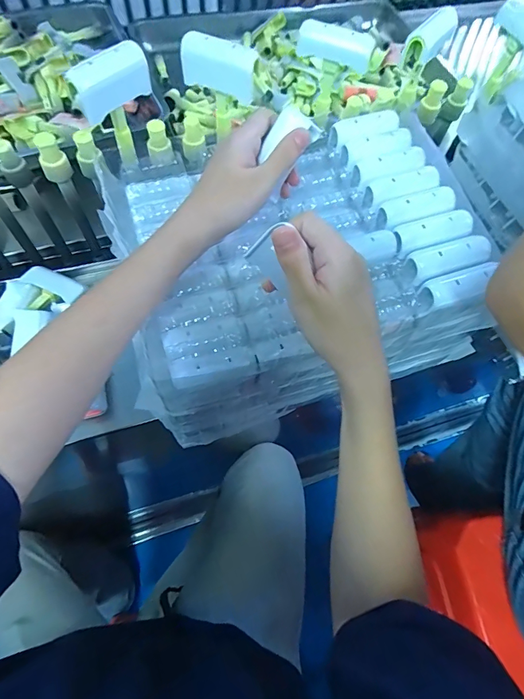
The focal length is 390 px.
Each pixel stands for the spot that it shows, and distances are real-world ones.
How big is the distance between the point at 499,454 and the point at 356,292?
65.3 cm

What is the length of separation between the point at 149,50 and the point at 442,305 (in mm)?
776

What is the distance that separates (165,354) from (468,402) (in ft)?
4.23

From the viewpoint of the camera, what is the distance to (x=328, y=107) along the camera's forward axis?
1.469 ft

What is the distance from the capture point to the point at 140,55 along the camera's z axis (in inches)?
13.11

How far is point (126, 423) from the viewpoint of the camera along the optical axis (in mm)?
454

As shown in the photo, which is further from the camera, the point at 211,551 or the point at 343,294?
the point at 211,551

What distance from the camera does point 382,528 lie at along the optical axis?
12.27 inches

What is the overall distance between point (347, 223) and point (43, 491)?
54.0 cm

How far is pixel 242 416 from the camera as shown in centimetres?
43.1

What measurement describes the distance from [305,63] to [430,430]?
1118mm

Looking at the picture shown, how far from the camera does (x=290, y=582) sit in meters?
0.57

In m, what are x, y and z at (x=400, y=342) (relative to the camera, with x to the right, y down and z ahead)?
(0.139, -0.007, 0.394)

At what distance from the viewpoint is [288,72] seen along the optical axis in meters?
0.78

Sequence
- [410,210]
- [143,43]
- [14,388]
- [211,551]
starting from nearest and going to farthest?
[14,388] < [410,210] < [211,551] < [143,43]

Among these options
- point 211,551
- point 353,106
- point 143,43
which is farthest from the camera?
point 143,43

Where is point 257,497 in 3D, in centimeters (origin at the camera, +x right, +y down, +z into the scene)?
(-0.8, 24.4, 64.8)

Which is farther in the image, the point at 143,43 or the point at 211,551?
the point at 143,43

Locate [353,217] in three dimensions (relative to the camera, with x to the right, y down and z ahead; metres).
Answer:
(0.091, -0.131, 0.389)

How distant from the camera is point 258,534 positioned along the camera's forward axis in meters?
0.61

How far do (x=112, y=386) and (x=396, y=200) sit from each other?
0.36 metres

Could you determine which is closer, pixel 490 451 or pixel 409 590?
pixel 409 590

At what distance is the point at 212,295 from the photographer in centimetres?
36.3
